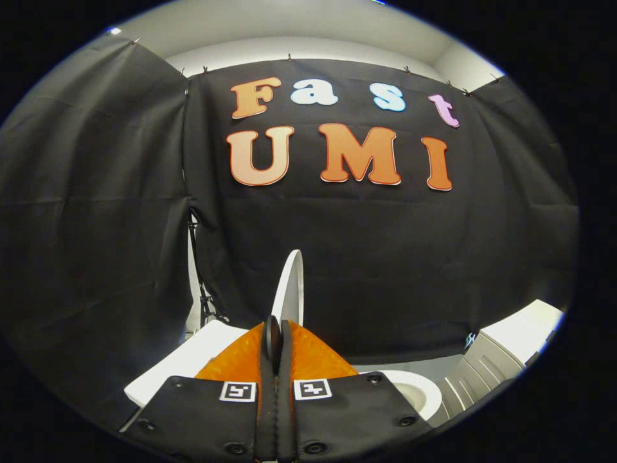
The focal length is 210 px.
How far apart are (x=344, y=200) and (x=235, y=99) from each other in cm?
91.2

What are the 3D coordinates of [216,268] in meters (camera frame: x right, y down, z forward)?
(-0.530, 0.246, 1.120)

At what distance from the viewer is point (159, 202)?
2.654ft

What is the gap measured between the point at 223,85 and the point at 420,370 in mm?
2351

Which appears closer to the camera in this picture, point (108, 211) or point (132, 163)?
point (108, 211)

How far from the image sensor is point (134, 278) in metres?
0.618

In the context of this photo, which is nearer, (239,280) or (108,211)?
(108,211)

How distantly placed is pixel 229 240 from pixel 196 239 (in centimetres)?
18.9

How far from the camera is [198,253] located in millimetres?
1060

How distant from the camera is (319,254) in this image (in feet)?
3.211

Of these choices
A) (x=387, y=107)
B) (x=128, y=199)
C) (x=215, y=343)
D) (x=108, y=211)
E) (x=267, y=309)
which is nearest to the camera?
(x=215, y=343)

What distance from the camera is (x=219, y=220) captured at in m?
1.084

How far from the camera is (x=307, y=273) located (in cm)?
99.9

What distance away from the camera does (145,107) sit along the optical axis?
0.669 m

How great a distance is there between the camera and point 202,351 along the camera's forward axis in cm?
30.1

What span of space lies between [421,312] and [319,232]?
0.755m

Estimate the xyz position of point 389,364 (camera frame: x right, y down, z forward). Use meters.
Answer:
(0.545, 0.911, 0.980)

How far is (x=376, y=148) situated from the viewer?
879 mm

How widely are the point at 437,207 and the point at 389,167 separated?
0.322 meters

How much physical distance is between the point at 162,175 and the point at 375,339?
1.522 metres

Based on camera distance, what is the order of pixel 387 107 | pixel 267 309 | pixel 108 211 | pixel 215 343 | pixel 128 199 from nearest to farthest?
pixel 215 343
pixel 108 211
pixel 128 199
pixel 387 107
pixel 267 309

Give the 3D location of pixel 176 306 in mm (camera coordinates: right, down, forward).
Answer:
(-648, 431, 839)

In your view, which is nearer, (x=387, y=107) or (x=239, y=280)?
(x=387, y=107)
